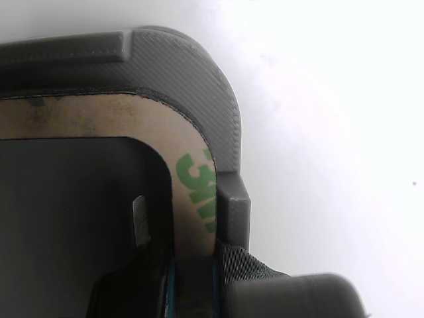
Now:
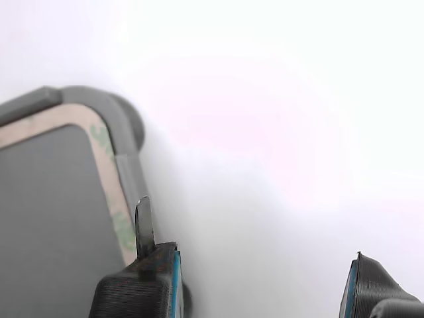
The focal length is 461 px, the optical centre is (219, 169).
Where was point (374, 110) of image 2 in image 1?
out of view
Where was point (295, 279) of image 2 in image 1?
out of view
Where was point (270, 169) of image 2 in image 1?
[370, 198]
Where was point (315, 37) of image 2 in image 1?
out of view
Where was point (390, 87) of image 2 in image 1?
out of view
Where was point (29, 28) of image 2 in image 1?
out of view
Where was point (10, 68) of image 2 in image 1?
out of view
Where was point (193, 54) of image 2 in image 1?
[329, 18]
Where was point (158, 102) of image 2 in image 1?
[258, 69]
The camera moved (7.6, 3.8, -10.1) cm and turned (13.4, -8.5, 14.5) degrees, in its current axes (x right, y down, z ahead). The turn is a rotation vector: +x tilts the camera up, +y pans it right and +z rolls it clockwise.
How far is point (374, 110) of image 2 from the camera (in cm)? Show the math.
In image 1: out of view, so can't triangulate
Depth: about 28.3 cm
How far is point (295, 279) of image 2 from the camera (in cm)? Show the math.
In image 1: out of view, so can't triangulate
Depth: about 29.7 cm
